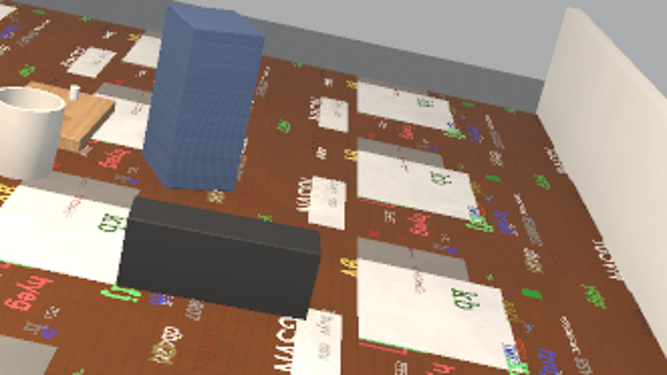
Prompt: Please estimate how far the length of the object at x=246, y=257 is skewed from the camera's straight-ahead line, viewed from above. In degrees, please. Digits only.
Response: 83

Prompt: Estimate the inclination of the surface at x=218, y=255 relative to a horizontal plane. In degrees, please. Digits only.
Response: 90

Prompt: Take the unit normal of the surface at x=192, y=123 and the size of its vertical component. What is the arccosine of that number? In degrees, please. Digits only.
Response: 90

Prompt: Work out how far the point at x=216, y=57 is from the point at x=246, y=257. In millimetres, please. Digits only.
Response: 238

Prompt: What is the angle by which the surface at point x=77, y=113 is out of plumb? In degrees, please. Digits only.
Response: 89

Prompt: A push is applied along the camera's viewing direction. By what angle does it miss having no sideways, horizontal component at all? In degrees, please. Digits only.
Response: 70

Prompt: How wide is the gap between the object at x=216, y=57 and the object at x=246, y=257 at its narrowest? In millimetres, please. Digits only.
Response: 163

